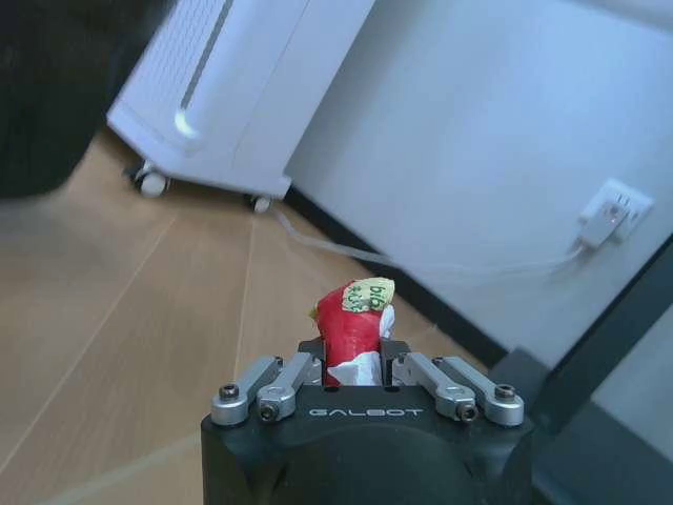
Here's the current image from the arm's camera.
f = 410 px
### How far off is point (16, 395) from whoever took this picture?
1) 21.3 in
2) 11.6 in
2

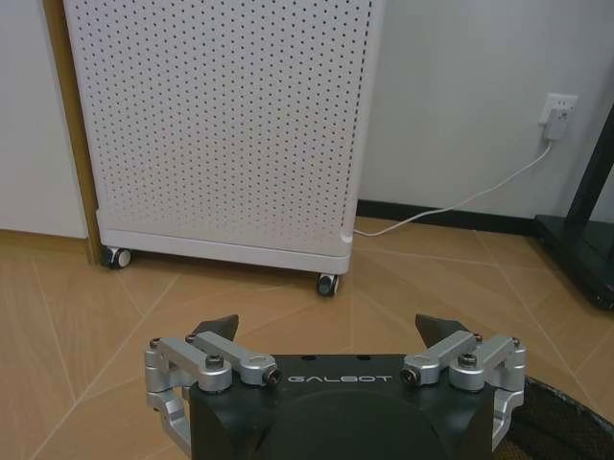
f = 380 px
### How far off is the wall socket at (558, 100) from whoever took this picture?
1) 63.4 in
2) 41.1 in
2

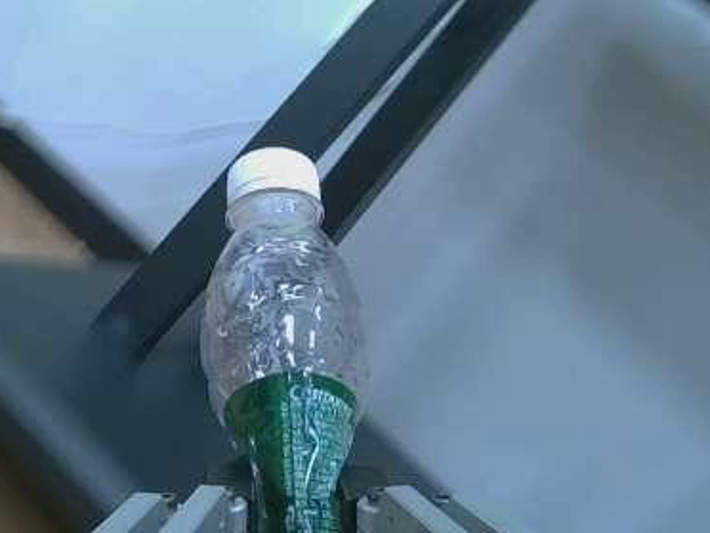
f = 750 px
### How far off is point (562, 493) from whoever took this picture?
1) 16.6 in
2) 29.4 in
2

